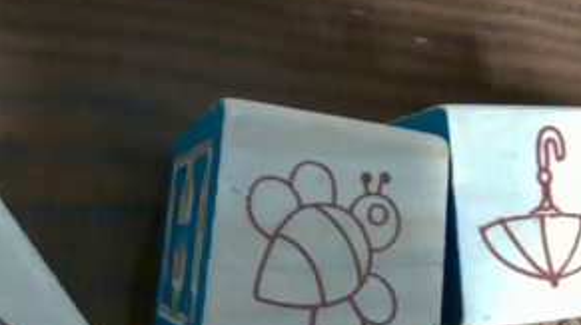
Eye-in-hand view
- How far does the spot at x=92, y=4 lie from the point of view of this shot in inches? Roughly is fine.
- Looks like 4 inches.
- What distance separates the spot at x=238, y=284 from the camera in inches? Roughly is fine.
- Roughly 3 inches.
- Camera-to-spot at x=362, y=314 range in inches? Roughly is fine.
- The depth is 3 inches.
